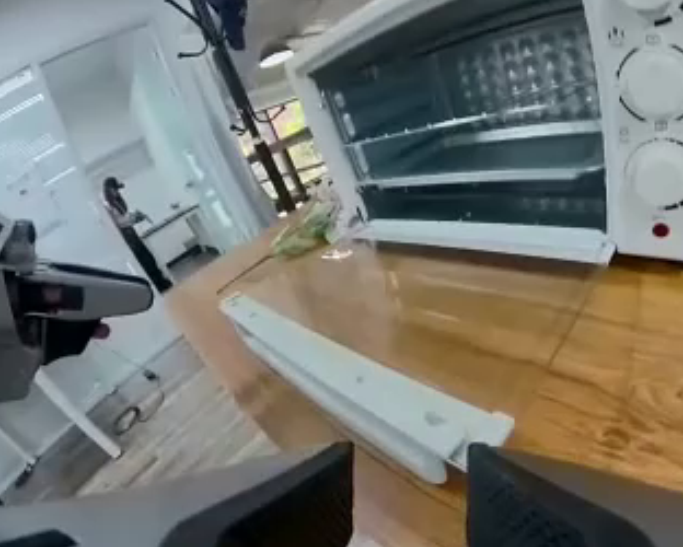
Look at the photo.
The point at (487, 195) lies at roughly 32.0 cm from the camera.
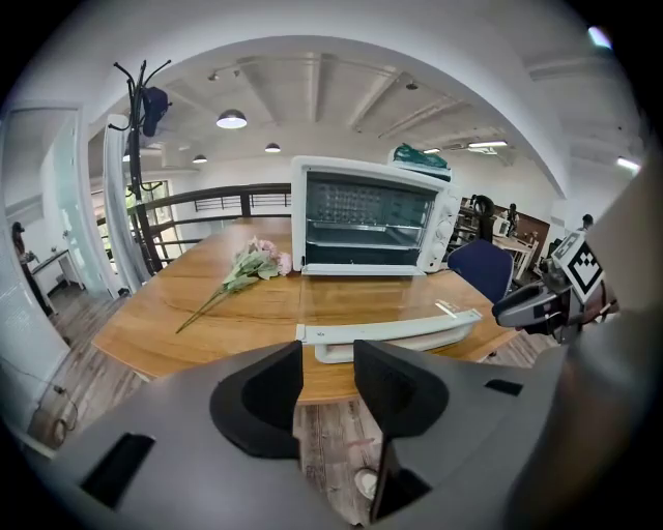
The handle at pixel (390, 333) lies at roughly 18.2 cm from the camera.
